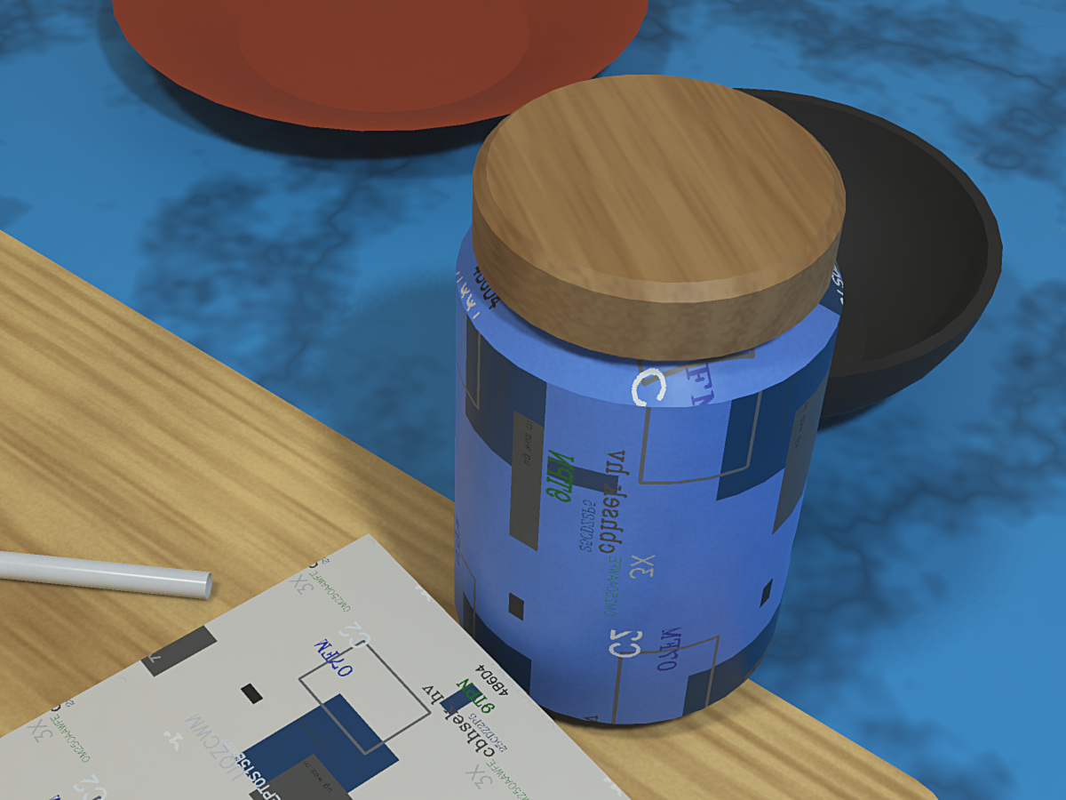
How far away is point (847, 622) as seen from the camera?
0.336m

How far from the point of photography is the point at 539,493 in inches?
10.83

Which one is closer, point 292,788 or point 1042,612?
point 292,788

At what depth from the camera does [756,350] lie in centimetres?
25.9

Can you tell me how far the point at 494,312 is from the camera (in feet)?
0.870

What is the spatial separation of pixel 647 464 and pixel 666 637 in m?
0.043

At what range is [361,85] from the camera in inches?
17.95

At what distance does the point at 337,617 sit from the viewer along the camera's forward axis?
31.0 cm

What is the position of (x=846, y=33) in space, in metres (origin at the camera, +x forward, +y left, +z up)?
(0.491, -0.088, 0.103)

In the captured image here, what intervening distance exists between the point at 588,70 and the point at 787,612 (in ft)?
0.531

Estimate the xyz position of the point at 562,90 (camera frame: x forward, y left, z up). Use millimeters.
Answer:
(279, -5, 50)

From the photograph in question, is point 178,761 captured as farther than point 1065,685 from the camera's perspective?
No

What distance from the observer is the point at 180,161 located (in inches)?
17.17

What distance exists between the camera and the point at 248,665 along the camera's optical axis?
0.989ft

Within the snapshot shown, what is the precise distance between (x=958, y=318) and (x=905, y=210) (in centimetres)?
5.6

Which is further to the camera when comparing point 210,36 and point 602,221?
point 210,36

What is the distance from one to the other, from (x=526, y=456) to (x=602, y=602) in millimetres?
31
